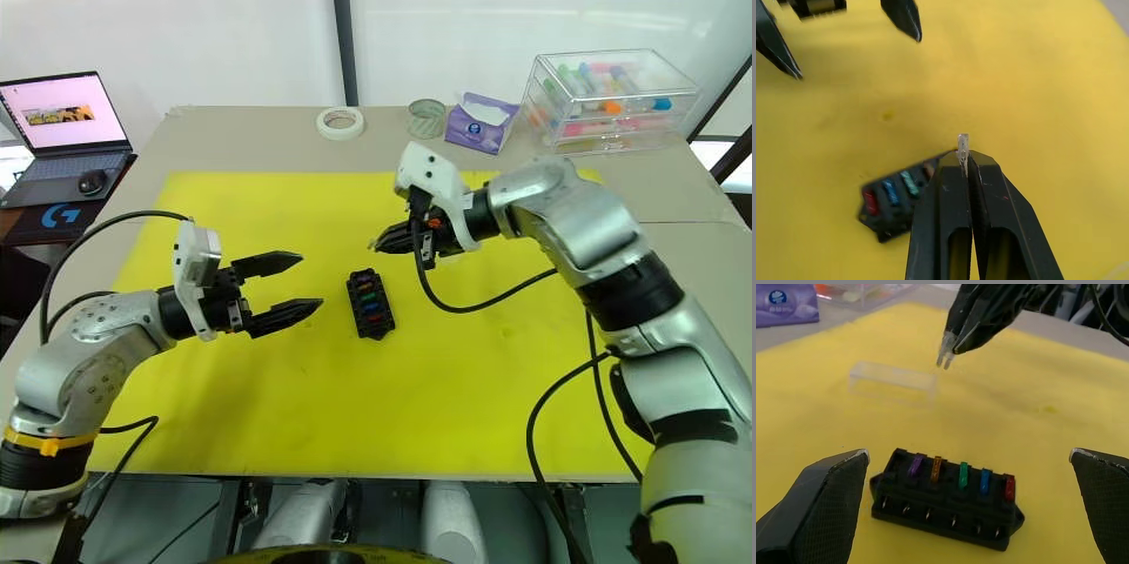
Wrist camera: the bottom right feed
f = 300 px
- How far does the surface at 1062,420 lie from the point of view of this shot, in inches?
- Depth: 13.3 in.
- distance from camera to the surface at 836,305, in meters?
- 0.587 m.
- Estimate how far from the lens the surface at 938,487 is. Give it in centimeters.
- It's about 19.6 cm away.
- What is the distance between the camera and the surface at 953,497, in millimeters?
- Depth: 193 mm.
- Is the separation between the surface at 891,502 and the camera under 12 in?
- Yes
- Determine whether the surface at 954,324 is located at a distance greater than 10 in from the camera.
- No
